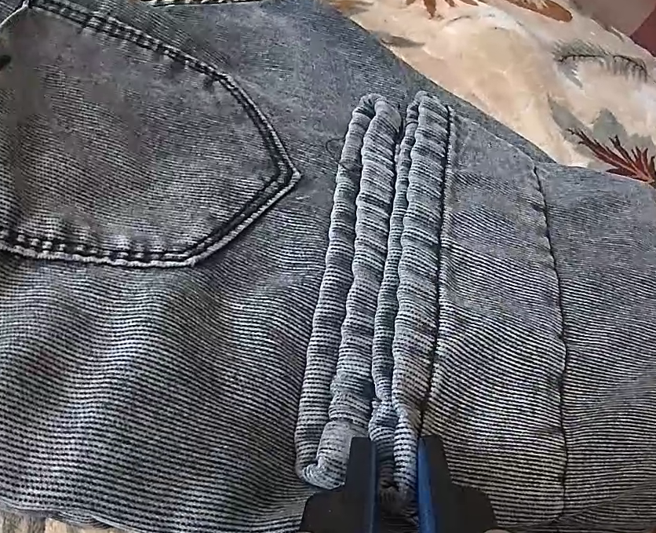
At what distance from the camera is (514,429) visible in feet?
0.433

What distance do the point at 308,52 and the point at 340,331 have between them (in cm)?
14.5

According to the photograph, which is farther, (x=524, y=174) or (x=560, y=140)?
(x=560, y=140)

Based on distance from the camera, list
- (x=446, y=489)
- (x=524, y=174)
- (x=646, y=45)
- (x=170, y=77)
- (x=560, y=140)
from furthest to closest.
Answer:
(x=646, y=45) → (x=560, y=140) → (x=524, y=174) → (x=170, y=77) → (x=446, y=489)

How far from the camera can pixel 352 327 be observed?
5.56 inches

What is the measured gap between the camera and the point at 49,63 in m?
0.139

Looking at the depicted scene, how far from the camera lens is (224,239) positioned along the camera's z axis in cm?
14.8

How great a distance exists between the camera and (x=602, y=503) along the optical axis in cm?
12.6

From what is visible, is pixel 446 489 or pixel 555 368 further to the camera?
pixel 555 368

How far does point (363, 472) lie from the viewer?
0.096m

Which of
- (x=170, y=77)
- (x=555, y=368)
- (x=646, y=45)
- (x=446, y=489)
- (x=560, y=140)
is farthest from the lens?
(x=646, y=45)

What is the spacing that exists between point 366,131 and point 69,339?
0.143 metres

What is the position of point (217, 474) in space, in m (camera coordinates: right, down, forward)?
(-0.027, 0.047, 0.102)

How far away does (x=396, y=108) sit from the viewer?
0.211 m

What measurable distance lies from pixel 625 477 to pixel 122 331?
16.5 cm

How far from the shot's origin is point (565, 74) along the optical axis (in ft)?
1.147

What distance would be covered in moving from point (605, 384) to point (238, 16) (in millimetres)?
233

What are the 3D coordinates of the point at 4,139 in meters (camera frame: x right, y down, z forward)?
(-0.097, -0.040, 0.117)

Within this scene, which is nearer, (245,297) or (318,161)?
(245,297)

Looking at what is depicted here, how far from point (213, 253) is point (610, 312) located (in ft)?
0.501

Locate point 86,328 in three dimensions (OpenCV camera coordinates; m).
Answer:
(-0.060, 0.013, 0.107)

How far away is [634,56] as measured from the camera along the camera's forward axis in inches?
19.68

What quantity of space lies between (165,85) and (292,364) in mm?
116
